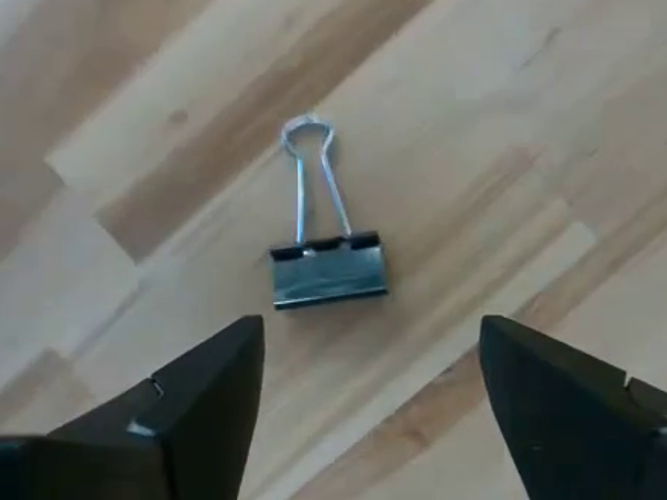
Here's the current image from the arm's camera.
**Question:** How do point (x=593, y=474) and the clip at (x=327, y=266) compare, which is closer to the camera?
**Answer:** Point (x=593, y=474)

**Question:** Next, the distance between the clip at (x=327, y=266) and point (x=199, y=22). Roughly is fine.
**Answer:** 0.09 m

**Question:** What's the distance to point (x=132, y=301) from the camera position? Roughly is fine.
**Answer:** 0.16 m

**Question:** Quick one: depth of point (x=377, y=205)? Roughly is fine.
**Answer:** 0.16 m

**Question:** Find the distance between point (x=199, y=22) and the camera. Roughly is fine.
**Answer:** 0.16 m

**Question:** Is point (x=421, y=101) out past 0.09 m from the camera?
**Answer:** Yes

